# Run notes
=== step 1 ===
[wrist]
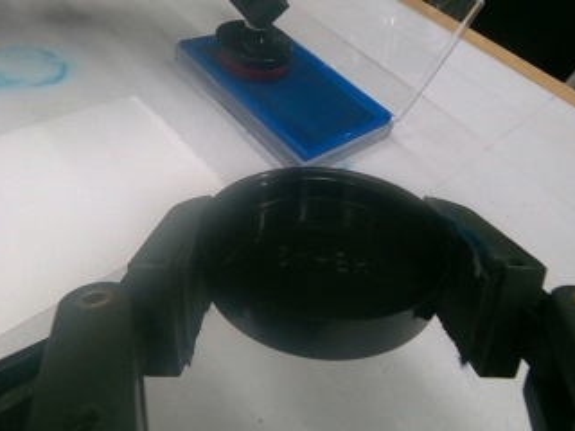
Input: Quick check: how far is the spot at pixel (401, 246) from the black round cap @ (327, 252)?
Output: approximately 21 millimeters
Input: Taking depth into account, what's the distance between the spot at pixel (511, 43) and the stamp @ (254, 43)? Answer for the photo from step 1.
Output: approximately 1644 millimeters
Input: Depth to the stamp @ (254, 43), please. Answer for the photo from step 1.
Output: approximately 251 millimeters
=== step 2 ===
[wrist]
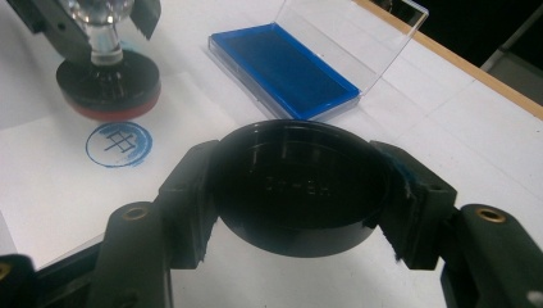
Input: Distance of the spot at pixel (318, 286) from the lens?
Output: approximately 158 millimeters
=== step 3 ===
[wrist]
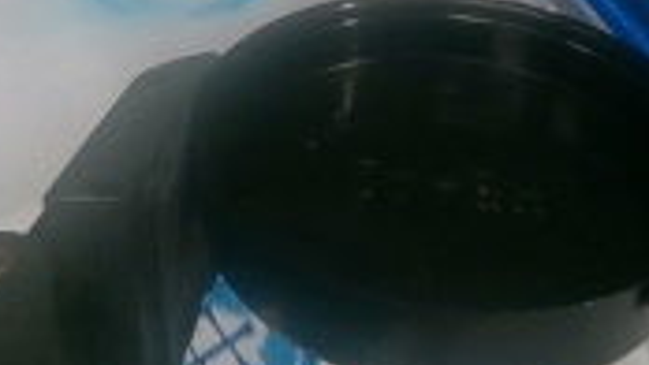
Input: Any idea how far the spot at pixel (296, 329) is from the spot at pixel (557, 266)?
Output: approximately 28 millimeters
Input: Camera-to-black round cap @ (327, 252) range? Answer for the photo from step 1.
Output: approximately 108 millimeters
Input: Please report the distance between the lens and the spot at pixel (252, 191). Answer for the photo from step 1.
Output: approximately 120 millimeters
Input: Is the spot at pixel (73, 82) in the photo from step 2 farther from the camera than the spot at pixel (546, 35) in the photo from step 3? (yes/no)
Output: yes
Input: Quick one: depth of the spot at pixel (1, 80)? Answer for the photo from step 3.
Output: approximately 193 millimeters
